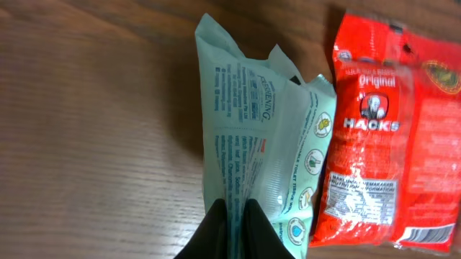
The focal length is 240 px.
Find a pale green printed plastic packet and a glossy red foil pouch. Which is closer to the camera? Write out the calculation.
Pale green printed plastic packet: pixel (268, 114), depth: about 9.7 cm
Glossy red foil pouch: pixel (391, 196), depth: about 15.5 cm
Depths: 9.7 < 15.5
Closer to the camera: pale green printed plastic packet
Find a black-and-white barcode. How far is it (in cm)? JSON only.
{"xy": [418, 234], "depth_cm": 16.2}
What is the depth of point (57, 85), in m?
0.144
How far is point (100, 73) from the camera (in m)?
0.148
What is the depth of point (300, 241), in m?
0.117
